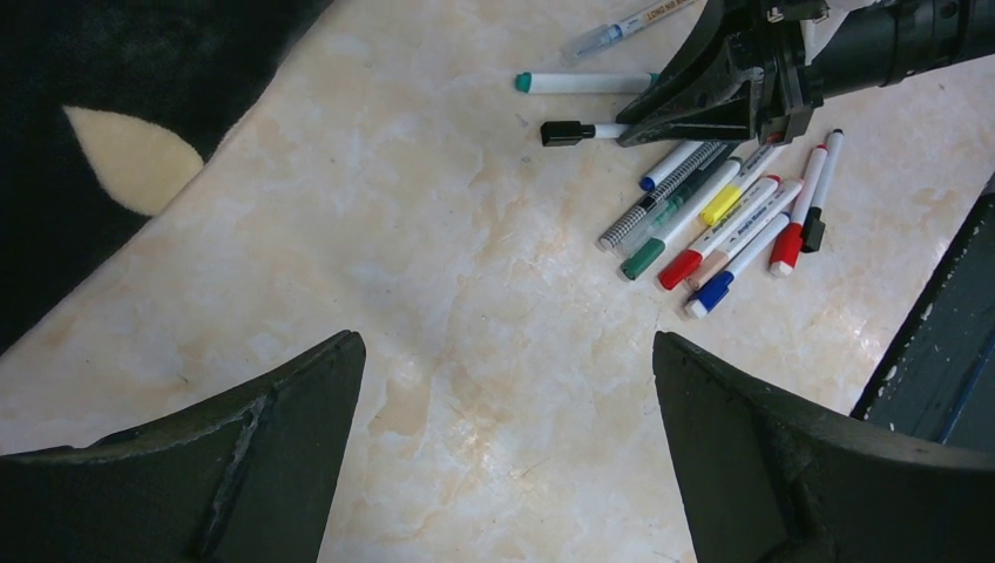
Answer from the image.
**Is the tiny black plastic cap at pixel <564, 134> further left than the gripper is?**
no

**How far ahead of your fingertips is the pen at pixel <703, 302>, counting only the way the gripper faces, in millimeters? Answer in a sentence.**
Projected onto the approach axis, the distance from the fingertips to the pen at pixel <703, 302> comes to 119 millimeters.

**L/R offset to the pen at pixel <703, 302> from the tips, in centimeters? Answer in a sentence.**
Relative to the jaws, the side-to-side position of the pen at pixel <703, 302> is 12.7 centimeters to the right.

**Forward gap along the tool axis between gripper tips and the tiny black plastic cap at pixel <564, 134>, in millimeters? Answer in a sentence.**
The tiny black plastic cap at pixel <564, 134> lies ahead of the gripper tips, along the gripper axis, by 192 millimeters.

